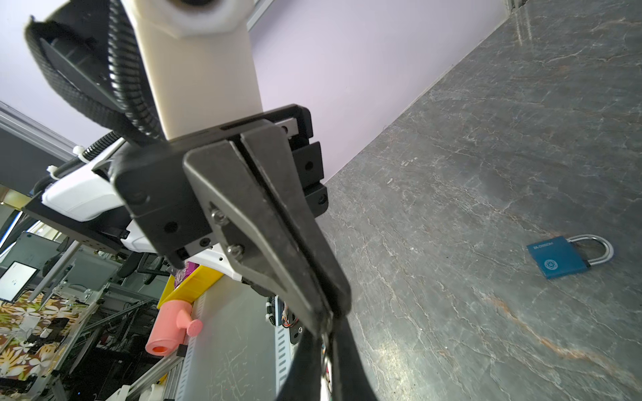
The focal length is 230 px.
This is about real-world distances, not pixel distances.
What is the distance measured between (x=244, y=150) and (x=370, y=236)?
38.2cm

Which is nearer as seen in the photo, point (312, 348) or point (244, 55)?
point (312, 348)

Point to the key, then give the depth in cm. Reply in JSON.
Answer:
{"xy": [325, 334], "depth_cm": 6.9}

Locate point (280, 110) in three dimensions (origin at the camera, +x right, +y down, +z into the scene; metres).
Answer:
(-0.026, -0.046, 0.134)

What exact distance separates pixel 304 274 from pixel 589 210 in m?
0.36

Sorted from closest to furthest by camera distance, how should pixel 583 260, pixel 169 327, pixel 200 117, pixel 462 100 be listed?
1. pixel 200 117
2. pixel 583 260
3. pixel 462 100
4. pixel 169 327

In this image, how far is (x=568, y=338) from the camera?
0.722 ft

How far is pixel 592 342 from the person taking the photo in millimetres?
210

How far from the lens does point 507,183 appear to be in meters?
0.33

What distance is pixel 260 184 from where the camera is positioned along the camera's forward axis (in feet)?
0.31

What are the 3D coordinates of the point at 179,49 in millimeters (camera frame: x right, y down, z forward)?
(-55, -51, 85)

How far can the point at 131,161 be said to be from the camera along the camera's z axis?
0.307ft

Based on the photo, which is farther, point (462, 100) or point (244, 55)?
point (462, 100)

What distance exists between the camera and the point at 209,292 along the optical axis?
2.530 ft

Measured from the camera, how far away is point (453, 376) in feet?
0.85

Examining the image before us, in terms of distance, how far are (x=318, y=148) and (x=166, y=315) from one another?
2.753 ft

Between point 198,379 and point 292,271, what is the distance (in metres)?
0.71

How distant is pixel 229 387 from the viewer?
48.1 centimetres
